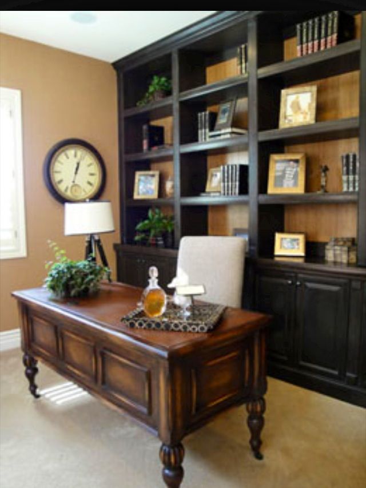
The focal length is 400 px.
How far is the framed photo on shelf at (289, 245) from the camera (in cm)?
305.7
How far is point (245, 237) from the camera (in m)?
3.576
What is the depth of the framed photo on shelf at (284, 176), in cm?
305.3
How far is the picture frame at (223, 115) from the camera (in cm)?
343.4
